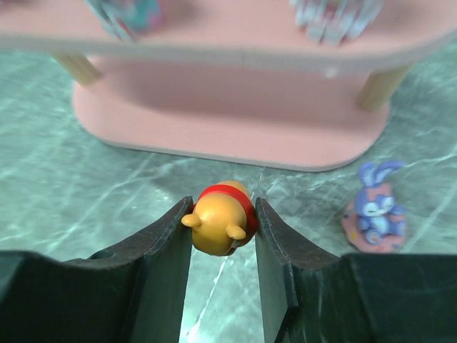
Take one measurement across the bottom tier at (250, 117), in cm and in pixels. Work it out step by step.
Actual size: about 37.8 cm
Edge pixels: (74, 103), (383, 128)
Size in pixels = sqrt((383 - 74)^2 + (128 - 103)^2) = 310 px
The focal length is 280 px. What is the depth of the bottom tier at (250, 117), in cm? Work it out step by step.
Distance from the camera = focal length * actual size / size in pixels = 280 * 37.8 / 310 = 34.1 cm
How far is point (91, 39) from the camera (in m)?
0.170
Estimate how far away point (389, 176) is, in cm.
31.6
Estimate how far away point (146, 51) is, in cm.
17.2
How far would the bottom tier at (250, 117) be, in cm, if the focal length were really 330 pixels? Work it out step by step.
Distance from the camera = focal length * actual size / size in pixels = 330 * 37.8 / 310 = 40.2 cm
